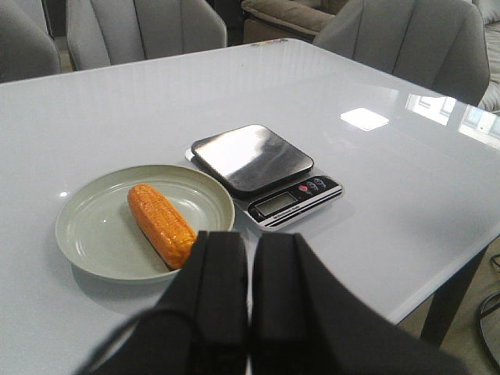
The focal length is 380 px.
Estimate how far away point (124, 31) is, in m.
1.17
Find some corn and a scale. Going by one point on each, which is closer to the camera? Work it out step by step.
Corn: at (164, 226), depth ≈ 40.3 cm
Scale: at (273, 181), depth ≈ 49.8 cm
Depths: 40.3 < 49.8
Closer to the camera: corn
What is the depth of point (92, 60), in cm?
107.3
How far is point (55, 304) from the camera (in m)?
0.37
